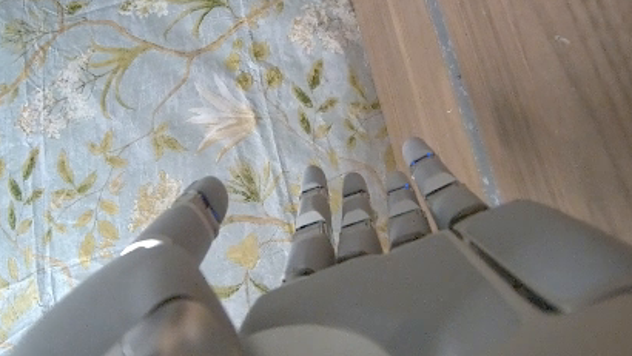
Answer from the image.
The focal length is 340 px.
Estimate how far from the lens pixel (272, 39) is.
52.8 centimeters
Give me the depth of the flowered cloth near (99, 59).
52.5 centimeters
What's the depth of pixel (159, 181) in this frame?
46.5 centimeters
